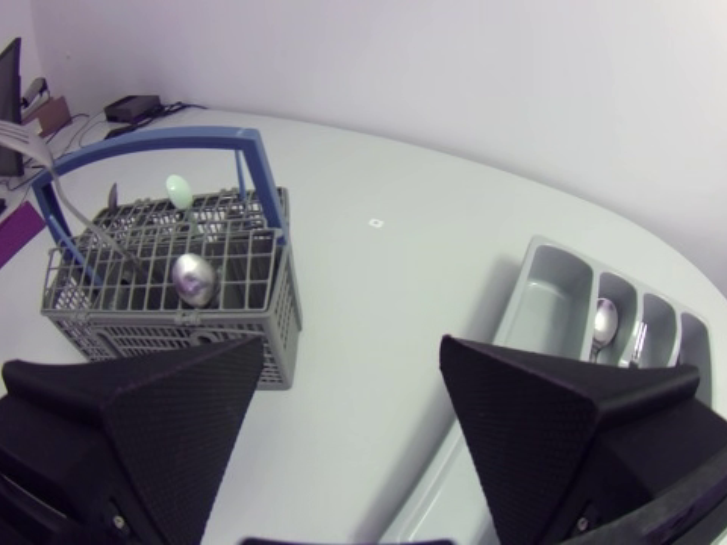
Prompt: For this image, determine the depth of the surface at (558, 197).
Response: Roughly 530mm

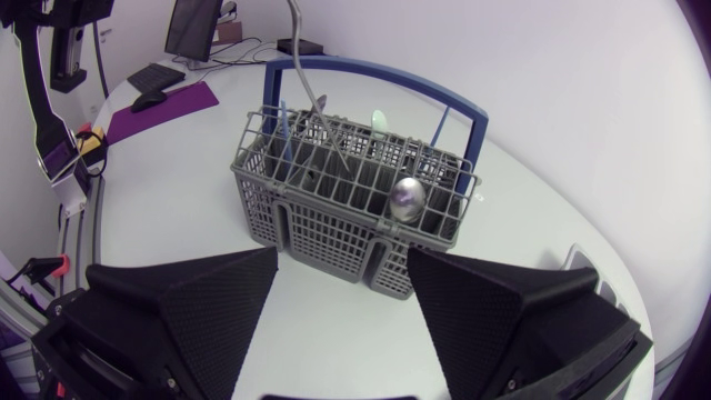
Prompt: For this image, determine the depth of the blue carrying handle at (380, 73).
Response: Roughly 186mm

